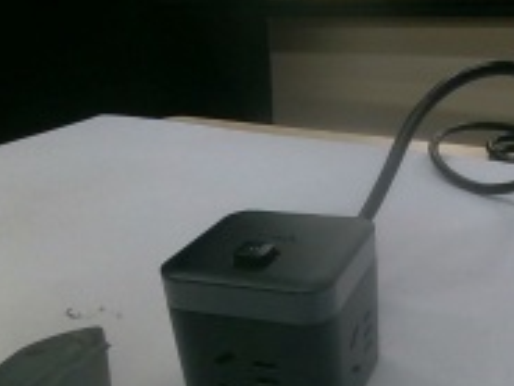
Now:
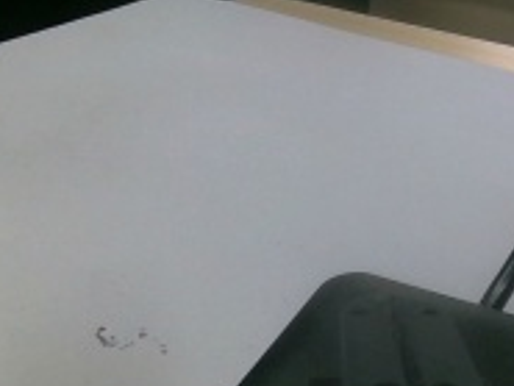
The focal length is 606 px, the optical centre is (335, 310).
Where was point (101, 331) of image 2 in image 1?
[69, 311]
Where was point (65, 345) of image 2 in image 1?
[42, 321]
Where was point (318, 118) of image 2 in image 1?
[227, 182]
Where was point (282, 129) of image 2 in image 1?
[199, 190]
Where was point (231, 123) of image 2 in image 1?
[160, 190]
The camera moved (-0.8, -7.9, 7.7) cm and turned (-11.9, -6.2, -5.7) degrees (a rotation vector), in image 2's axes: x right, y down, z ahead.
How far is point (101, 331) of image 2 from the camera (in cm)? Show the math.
In image 1: (69, 311)
Lens distortion: small
Without the rotation = (69, 311) rotated by (11.9, 6.2, 5.7) degrees = (146, 163)
Disparity in y = 163 - 331 = -168 px
Pixels from centre = 163 - 310 = -147 px
Depth = (focal length × move down - pixels from centre × move ahead) / disparity = (606 × (-7.9) - (-147) × 7.7) / (-168) = (-4787.4 - (-1131.9)) / (-168) = -3655.5 / (-168) = 21.8 cm
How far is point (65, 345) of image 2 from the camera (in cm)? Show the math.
In image 1: (42, 321)
Lens distortion: small
Without the rotation = (42, 321) rotated by (11.9, 6.2, 5.7) degrees = (120, 171)
Disparity in y = 171 - 345 = -174 px
Pixels from centre = 171 - 310 = -139 px
Depth = (focal length × move down - pixels from centre × move ahead) / disparity = (606 × (-7.9) - (-139) × 7.7) / (-174) = (-4787.4 - (-1070.3)) / (-174) = -3717.1 / (-174) = 21.4 cm
